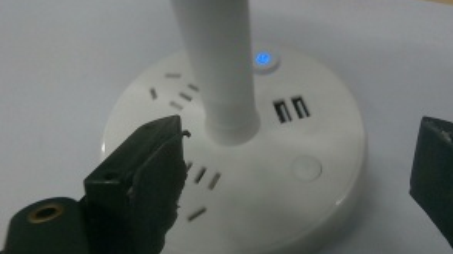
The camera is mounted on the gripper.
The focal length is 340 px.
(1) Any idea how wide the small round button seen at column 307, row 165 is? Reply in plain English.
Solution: Around 1.1cm across.
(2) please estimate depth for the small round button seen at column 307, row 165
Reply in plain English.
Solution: Roughly 13.4cm from the viewpoint.
